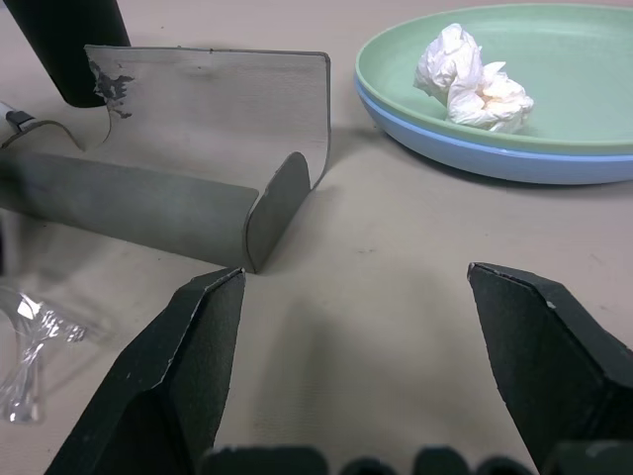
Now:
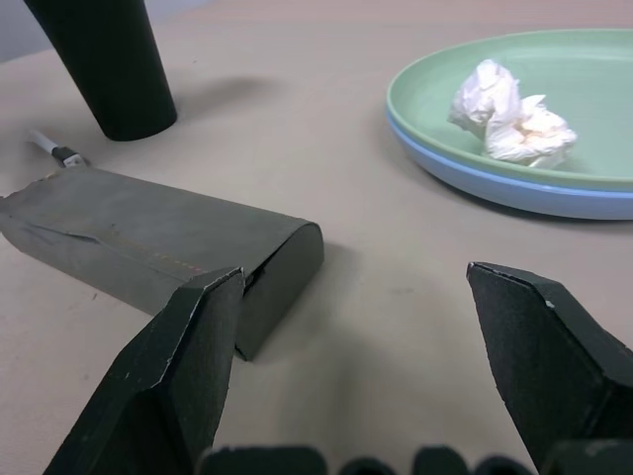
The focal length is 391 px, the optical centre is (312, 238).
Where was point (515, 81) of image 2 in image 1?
[478, 47]
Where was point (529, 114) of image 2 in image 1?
[490, 81]
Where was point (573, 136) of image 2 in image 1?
[530, 102]
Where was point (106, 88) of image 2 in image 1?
[62, 49]
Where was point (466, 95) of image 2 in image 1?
[430, 59]
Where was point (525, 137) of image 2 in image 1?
[486, 102]
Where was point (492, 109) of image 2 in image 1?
[454, 73]
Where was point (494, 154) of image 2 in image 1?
[455, 119]
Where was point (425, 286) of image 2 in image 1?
[388, 247]
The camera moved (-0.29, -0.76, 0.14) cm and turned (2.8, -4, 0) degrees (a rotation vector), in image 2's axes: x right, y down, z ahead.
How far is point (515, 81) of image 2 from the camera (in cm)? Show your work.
In image 1: (478, 47)
Lens distortion: small
With the camera's turn undone = (478, 47) rotated by (-2.8, 4, 0) degrees = (507, 64)
Parallax in y = 64 - 81 = -17 px
Pixels from centre = 64 - 238 = -174 px
Depth = (focal length * move down - pixels from centre * move ahead) / parallax = (391 * (-0.76) - (-174) * 0.14) / (-17) = (-297.16 - (-24.36)) / (-17) = -272.8 / (-17) = 16.0 cm
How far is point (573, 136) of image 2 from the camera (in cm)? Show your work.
In image 1: (530, 102)
Lens distortion: small
With the camera's turn undone = (530, 102) rotated by (-2.8, 4, 0) degrees = (563, 118)
Parallax in y = 118 - 136 = -18 px
Pixels from centre = 118 - 238 = -120 px
Depth = (focal length * move down - pixels from centre * move ahead) / parallax = (391 * (-0.76) - (-120) * 0.14) / (-18) = (-297.16 - (-16.8)) / (-18) = -280.36 / (-18) = 15.6 cm
